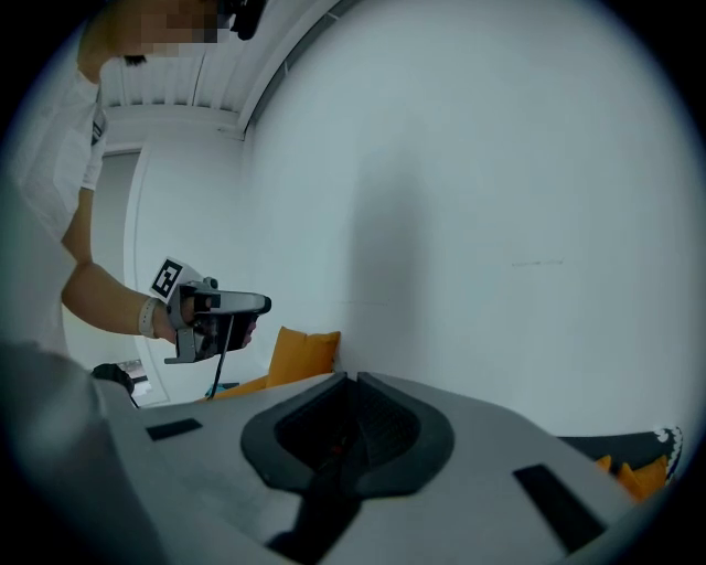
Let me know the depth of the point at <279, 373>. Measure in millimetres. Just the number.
595

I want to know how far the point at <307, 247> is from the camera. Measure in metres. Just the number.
0.667

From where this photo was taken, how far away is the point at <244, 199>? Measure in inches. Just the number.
46.8

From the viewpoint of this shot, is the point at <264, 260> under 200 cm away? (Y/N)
Y

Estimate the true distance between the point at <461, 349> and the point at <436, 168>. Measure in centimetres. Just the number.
39.7

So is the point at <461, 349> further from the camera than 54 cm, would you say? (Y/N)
N

